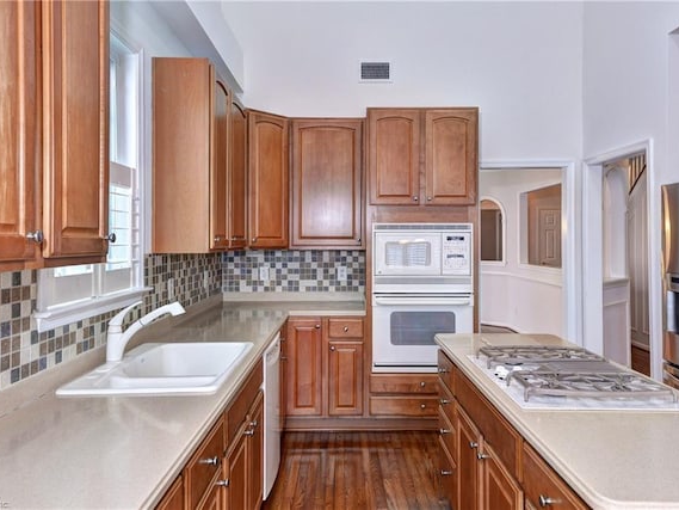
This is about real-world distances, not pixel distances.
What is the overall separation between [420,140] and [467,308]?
4.21ft

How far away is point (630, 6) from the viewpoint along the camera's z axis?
2.85 meters

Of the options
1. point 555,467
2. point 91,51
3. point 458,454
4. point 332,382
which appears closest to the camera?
point 555,467

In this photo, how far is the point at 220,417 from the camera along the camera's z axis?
4.69ft

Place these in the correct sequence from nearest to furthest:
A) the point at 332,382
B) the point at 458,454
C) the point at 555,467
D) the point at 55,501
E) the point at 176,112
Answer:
the point at 55,501 < the point at 555,467 < the point at 458,454 < the point at 176,112 < the point at 332,382

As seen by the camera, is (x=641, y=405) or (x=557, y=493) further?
(x=641, y=405)

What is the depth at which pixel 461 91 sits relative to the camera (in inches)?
142

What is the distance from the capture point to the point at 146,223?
2.27 m

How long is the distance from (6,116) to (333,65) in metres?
3.08

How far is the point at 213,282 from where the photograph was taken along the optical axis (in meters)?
3.49

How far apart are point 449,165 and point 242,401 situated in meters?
2.24

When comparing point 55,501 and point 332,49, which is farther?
point 332,49

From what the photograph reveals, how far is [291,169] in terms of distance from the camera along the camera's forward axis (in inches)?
134

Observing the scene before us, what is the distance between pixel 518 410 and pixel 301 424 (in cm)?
230

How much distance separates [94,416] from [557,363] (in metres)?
1.61

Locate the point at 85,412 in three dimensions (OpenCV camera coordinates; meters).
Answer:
(-0.75, 0.46, 1.29)

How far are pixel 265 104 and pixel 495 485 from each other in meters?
3.21

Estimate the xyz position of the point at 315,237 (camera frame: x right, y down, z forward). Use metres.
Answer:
(-0.19, -0.14, 3.42)

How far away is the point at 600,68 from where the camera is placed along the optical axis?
326 centimetres

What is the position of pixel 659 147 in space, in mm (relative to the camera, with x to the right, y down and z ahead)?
(1913, -642, 2558)

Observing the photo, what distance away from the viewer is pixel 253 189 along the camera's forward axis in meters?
3.21

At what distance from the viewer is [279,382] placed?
2.84 metres

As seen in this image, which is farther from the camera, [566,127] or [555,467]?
[566,127]
